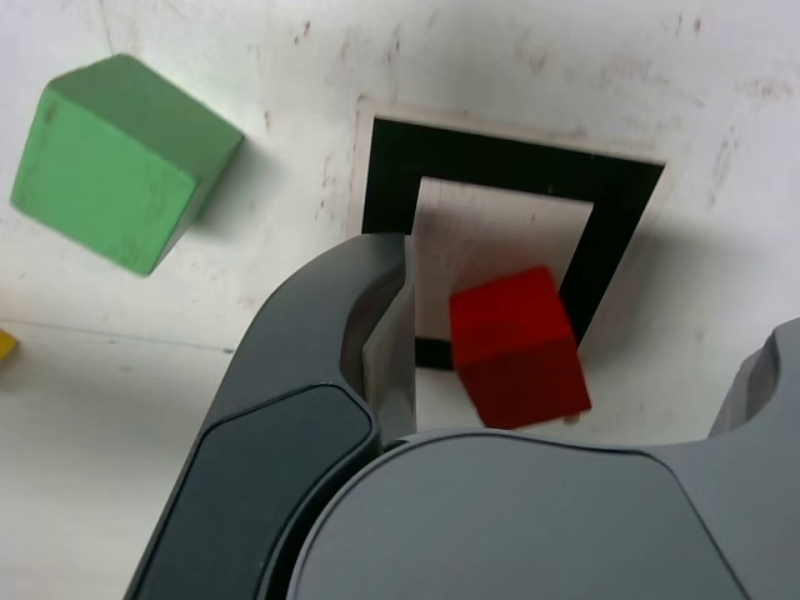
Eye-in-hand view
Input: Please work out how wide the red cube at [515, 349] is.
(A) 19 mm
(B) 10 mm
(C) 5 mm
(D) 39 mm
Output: (D)
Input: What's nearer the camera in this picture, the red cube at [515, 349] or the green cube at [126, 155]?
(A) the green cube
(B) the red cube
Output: (A)
